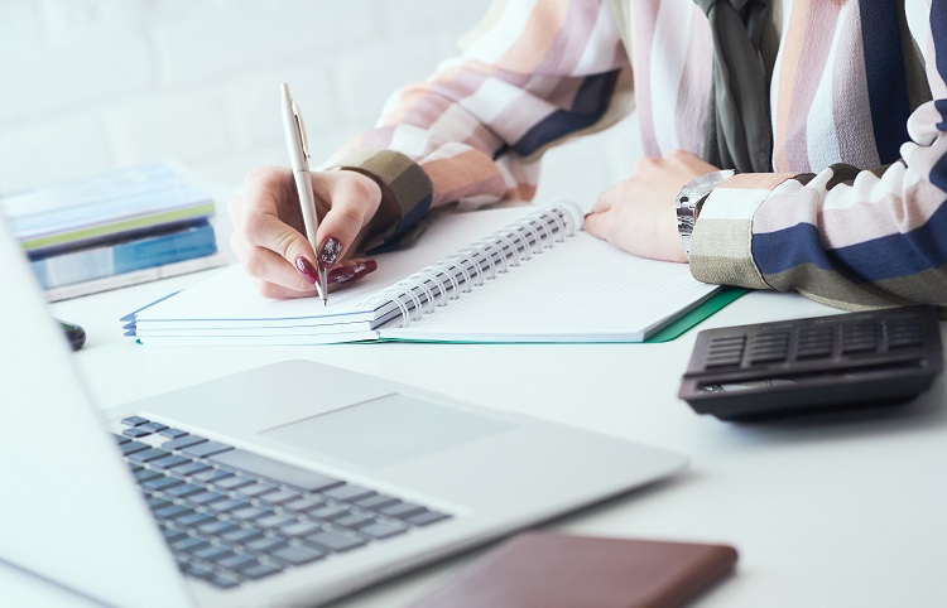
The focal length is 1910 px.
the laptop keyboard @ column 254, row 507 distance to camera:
31.7 in
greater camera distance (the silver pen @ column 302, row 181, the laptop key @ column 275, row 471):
the silver pen
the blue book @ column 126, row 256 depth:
55.8 in
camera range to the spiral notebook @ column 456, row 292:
44.8 in
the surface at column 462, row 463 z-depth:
32.5 in
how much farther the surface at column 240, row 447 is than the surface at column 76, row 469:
5.6 in
